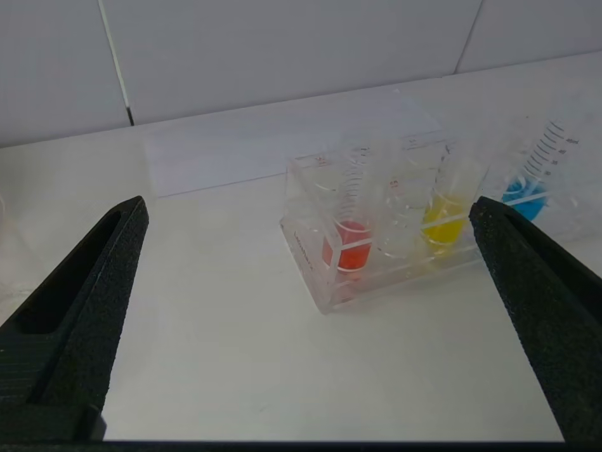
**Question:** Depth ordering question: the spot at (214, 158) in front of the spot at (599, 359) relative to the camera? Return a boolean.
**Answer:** false

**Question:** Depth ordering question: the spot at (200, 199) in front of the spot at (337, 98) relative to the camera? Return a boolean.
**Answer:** true

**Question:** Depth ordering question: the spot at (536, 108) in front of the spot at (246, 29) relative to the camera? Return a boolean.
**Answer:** false

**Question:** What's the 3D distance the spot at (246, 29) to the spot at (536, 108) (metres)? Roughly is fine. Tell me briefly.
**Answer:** roughly 0.34 m

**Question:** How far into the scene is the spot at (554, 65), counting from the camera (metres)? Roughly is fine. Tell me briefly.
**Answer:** The spot at (554, 65) sits about 0.57 m away.

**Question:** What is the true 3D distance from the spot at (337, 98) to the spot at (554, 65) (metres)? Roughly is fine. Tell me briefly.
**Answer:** 0.33 m or so.

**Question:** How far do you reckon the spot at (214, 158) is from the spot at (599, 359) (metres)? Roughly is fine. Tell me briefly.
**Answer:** Roughly 0.35 m in a straight line.

